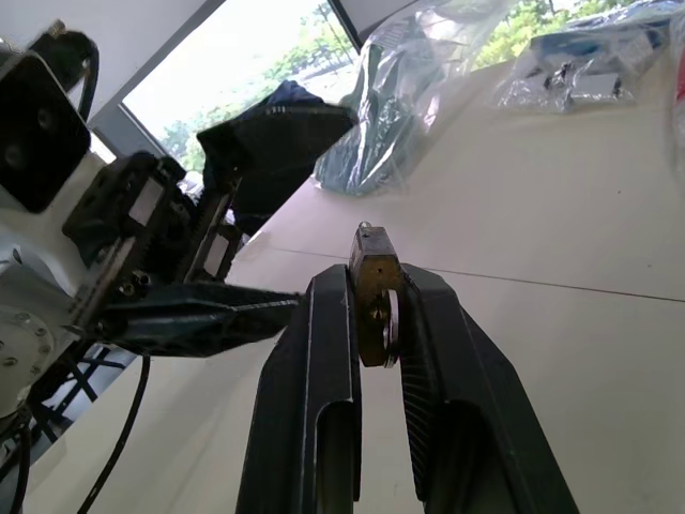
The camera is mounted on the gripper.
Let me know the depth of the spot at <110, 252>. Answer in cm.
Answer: About 14.0 centimeters.
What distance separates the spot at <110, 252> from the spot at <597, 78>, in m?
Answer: About 0.406 meters.
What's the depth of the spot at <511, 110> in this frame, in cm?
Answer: About 43.5 centimeters.
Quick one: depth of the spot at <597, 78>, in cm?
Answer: About 36.3 centimeters.
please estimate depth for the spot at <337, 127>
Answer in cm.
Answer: About 15.1 centimeters.
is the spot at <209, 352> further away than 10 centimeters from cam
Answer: Yes.
